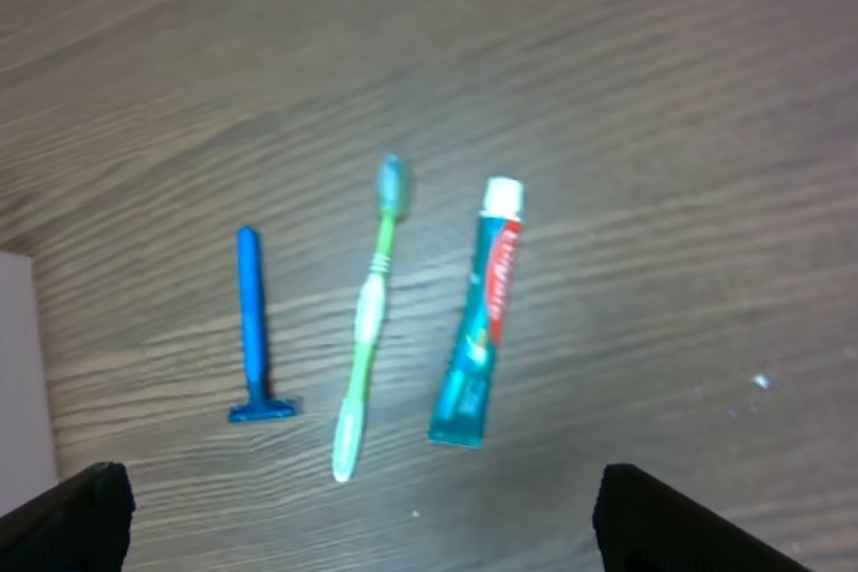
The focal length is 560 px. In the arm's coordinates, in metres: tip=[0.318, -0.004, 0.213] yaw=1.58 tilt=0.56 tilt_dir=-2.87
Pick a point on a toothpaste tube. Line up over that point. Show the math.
Toothpaste tube: at (456, 427)
Going straight down, the gripper lands at: (418, 399)
Offset right in the image ≈ 0.021 m
Offset up in the image ≈ -0.013 m
Image right, in the arm's axes = (cos(yaw), sin(yaw)) = (cos(1.58), sin(1.58)) = (-0.009, 1.000)
Image up, in the arm's axes = (-sin(yaw), cos(yaw)) = (-1.000, -0.009)
Move = offset right × image right + offset up × image up = 0.021 × (-0.009, 1.000) + (-0.013) × (-1.000, -0.009) = (0.013, 0.021) m
New position = tip + move = (0.318, -0.004) + (0.013, 0.021) = (0.331, 0.017) m
Length of the move = √(0.013² + 0.021²) = 0.025 m
Lined up before moving (within 0.02 m)? 0.025 ≥ 0.02, so no
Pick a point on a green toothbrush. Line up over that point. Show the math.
Green toothbrush: at (391, 185)
Going straight down, the gripper lands at: (418, 399)
Offset right in the image ≈ -0.015 m
Offset up in the image ≈ 0.120 m
Image right, in the arm's axes = (cos(yaw), sin(yaw)) = (cos(1.58), sin(1.58)) = (-0.009, 1.000)
Image up, in the arm's axes = (-sin(yaw), cos(yaw)) = (-1.000, -0.009)
Move = offset right × image right + offset up × image up = -0.015 × (-0.009, 1.000) + 0.120 × (-1.000, -0.009) = (-0.120, -0.016) m
New position = tip + move = (0.318, -0.004) + (-0.120, -0.016) = (0.198, -0.020) m
Length of the move = √((-0.120)² + (-0.016)²) = 0.121 m
Lined up before moving (within 0.02 m)? 0.121 ≥ 0.02, so no
